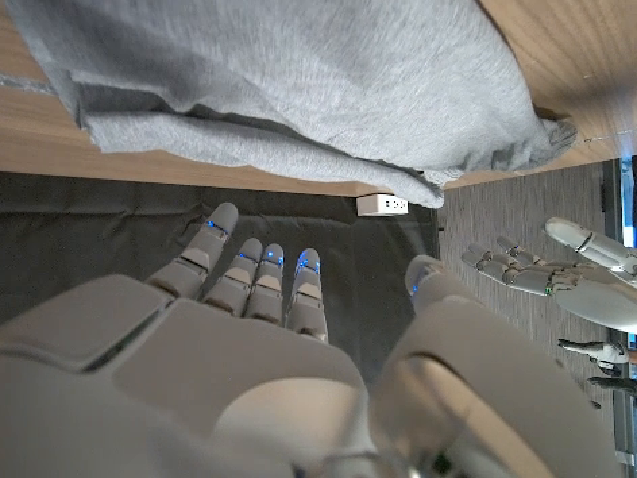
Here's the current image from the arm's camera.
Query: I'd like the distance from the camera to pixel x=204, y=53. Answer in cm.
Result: 15
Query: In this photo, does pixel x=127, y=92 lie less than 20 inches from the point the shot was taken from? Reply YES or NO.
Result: YES.
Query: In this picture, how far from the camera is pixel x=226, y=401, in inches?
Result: 2
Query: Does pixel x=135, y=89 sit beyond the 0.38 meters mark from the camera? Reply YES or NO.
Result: NO.
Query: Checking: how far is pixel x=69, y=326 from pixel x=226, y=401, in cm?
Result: 3
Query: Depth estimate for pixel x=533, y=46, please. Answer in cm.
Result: 21
